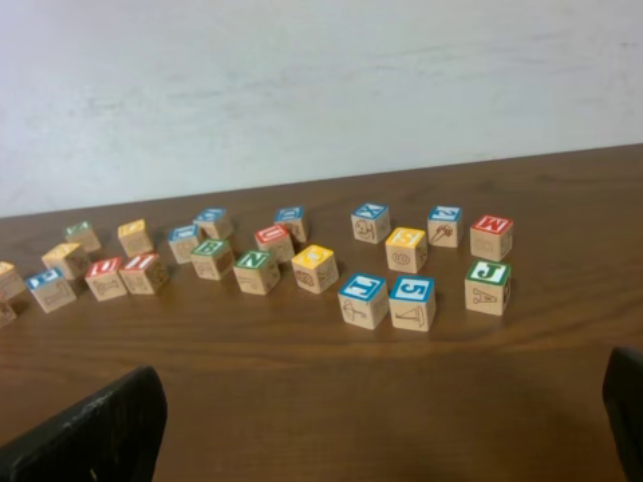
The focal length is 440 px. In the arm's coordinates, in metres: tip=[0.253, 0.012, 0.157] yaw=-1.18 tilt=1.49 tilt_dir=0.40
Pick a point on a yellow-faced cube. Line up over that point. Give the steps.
Yellow-faced cube: at (315, 267)
Going straight down, the gripper lands: below the picture
Gap right in the picture ≈ -0.070 m
Gap up in the picture ≈ 0.257 m
Picture right, in the arm's axes = (cos(yaw), sin(yaw)) = (cos(-1.18), sin(-1.18)) = (0.381, -0.925)
Picture up, in the arm's axes = (-sin(yaw), cos(yaw)) = (0.925, 0.381)
Move = gap right * picture right + gap up * picture up = -0.070 * (0.381, -0.925) + 0.257 * (0.925, 0.381) = (0.211, 0.163) m
Goal = tip + move = (0.253, 0.012) + (0.211, 0.163) = (0.464, 0.175) m
Length of the move = sqrt(0.211^2 + 0.163^2) = 0.267 m
Lined up before the move (within 0.02 m)? 0.267 >= 0.02, so no
